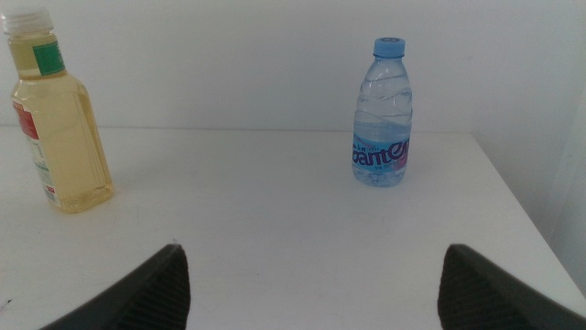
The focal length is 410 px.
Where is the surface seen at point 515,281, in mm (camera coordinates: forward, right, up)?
(93, 50, -26)

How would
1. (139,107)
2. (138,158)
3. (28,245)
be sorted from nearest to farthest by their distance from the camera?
(28,245)
(138,158)
(139,107)

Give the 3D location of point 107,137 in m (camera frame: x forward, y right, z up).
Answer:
(0.630, -0.280, 0.042)

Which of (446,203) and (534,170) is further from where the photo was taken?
(534,170)

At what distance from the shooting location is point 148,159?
563 mm

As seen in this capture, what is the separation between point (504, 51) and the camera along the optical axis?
56.1 centimetres

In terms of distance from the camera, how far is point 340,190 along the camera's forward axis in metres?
0.488

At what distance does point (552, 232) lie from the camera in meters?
0.637

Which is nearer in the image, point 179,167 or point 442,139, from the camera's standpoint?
point 179,167

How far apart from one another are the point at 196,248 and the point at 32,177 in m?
0.273

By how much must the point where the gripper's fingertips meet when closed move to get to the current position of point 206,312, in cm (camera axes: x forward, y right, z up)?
(20.8, -7.4, -8.4)

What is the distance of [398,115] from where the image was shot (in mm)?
446

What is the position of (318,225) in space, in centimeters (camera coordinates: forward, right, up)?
(42.7, 2.6, -6.2)

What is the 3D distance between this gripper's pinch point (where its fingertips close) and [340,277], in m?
0.250

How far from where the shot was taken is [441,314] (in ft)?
0.385

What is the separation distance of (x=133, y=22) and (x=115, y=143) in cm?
17.4

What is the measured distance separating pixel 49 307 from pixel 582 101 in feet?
2.212

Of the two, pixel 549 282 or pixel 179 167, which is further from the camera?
pixel 179 167

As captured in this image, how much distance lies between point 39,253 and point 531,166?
0.658 m

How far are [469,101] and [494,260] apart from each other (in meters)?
0.299

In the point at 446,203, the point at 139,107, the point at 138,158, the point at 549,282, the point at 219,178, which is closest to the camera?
the point at 549,282

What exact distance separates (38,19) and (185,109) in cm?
28.9

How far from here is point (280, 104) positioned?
0.629 meters

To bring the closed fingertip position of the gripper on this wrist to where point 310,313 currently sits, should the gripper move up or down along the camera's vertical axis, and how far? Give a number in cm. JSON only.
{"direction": "down", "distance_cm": 8.4}

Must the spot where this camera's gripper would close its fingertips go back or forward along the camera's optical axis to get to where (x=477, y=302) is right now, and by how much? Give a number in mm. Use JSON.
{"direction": "back", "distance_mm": 22}

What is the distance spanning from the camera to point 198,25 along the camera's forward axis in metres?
0.581

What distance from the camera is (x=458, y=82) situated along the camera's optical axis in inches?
23.16
